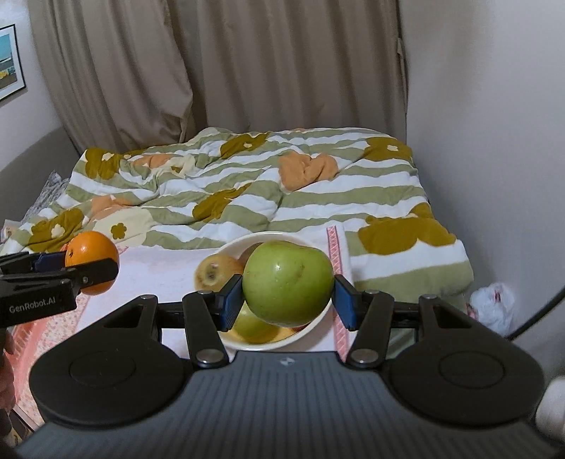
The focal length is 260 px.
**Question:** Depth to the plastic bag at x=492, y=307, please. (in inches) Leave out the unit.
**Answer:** 20.1

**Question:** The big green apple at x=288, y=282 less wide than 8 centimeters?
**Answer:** Yep.

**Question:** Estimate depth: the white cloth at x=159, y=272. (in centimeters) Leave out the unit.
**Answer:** 43.2

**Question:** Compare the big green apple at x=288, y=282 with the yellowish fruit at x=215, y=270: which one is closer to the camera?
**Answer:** big green apple

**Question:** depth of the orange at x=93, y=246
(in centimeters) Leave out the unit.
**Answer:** 17.8

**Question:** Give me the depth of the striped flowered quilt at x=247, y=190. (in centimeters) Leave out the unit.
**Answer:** 86.1

